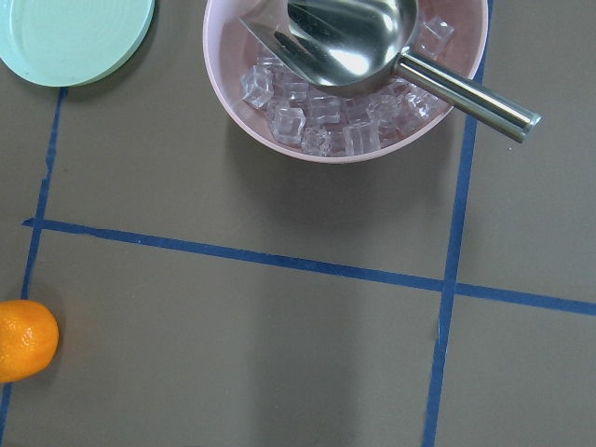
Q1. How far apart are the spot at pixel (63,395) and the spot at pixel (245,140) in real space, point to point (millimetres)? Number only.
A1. 306

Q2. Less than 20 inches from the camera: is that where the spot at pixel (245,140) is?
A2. Yep.

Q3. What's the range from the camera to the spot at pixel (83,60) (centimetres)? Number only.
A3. 44.1

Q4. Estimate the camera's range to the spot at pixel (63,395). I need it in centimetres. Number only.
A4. 42.0

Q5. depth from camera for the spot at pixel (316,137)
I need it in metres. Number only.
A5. 0.346

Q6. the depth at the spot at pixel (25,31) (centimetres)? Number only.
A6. 45.6

